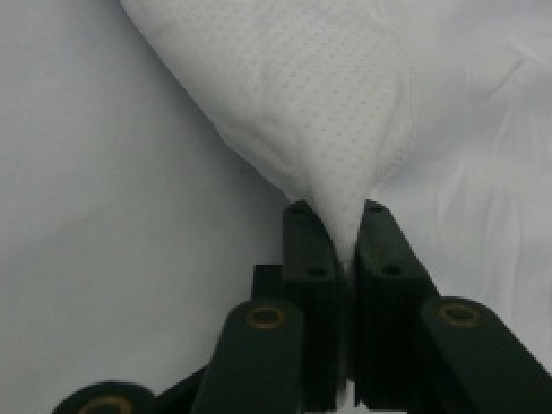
**Estimate the camera's range to the point at x=444, y=306. (in inches)**
Roughly 3 inches.

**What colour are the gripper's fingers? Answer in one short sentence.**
The gripper's fingers are black.

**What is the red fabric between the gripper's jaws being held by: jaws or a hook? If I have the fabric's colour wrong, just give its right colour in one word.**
White

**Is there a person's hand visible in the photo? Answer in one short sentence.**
No, there is no person's hand in view.

**How much distance separates the camera from the cloth @ x=345, y=116 (inches)?**
Roughly 4 inches.

